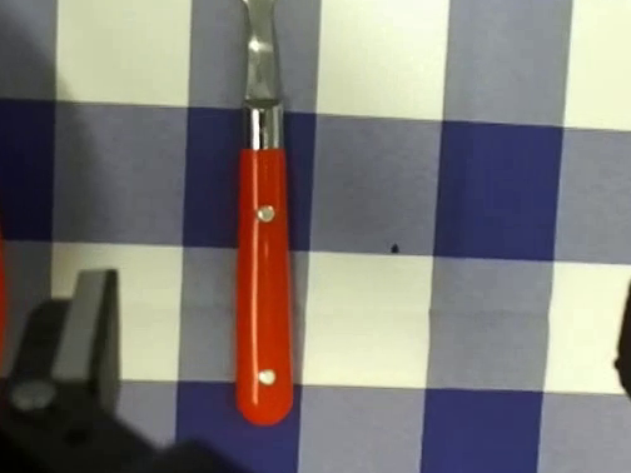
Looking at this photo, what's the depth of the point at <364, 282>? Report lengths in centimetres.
The camera is 30.2 centimetres from the point at <364, 282>.
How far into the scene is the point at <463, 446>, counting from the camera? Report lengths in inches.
That's 12.5 inches.
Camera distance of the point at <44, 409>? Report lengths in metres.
I'd say 0.108 metres.
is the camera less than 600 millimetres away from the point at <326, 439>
Yes
